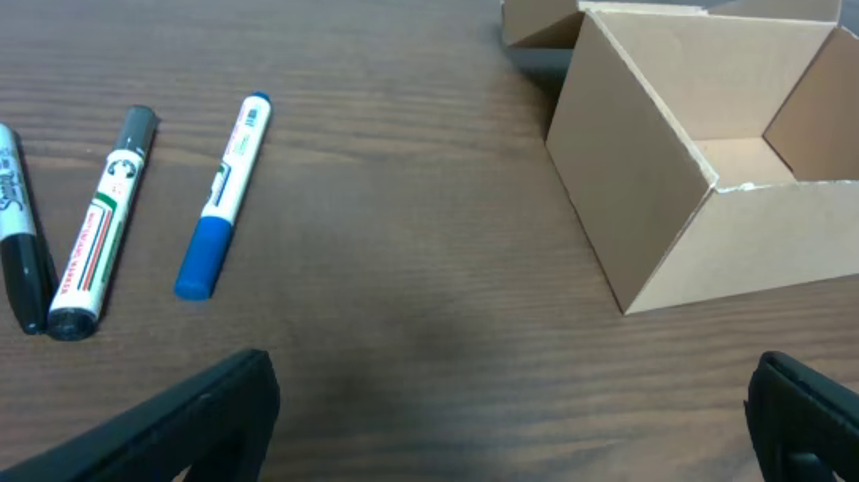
<question>Which is it for the box seen at <766, 160> to reach the white marker seen at <214, 228>: farther from the camera, or closer to it?</question>
<answer>closer</answer>
<question>Along the image's horizontal axis, which side of the jaws does the box seen at <766, 160> fall on?</question>
<answer>right</answer>
<question>Determine whether the white marker seen at <214, 228> lies to the right or left of the gripper in image coordinates.</question>
<answer>left</answer>
